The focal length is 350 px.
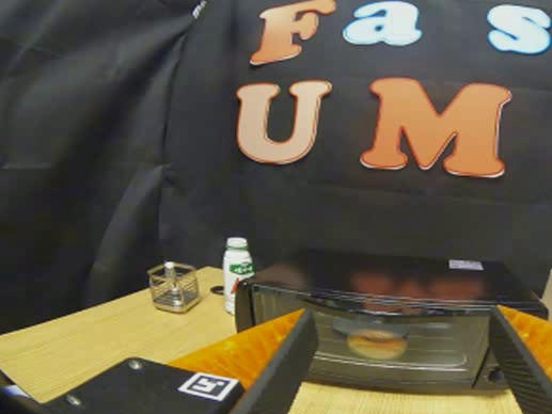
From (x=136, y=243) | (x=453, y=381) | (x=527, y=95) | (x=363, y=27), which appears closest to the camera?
(x=453, y=381)

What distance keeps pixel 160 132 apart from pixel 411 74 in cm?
86.8

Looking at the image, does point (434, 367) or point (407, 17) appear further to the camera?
point (407, 17)

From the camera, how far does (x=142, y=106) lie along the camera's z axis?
1.120m

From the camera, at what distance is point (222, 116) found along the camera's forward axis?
1.056 meters

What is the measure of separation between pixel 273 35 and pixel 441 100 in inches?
21.80

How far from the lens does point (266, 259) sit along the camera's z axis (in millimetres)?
1029

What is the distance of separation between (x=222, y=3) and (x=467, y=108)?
3.053ft

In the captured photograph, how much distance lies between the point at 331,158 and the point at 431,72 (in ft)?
1.186

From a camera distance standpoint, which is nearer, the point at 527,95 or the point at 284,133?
the point at 527,95

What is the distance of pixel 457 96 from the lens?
71.2 centimetres

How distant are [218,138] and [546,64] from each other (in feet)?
3.141

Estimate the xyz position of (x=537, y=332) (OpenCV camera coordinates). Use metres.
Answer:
(0.092, 0.058, 0.096)

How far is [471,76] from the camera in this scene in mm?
690

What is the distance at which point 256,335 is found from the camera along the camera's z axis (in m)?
0.135

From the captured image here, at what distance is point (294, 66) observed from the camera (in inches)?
36.18

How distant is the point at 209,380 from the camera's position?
9.1 cm

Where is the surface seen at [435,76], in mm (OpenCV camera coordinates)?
(367, -373, 734)

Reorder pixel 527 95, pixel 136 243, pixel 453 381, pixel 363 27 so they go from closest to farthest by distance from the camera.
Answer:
pixel 453 381, pixel 527 95, pixel 363 27, pixel 136 243

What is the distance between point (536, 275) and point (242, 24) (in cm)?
121.3

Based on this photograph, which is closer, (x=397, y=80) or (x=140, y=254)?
(x=397, y=80)

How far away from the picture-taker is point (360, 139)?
845 mm

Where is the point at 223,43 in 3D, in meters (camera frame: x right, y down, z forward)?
(-0.217, -0.597, 1.038)
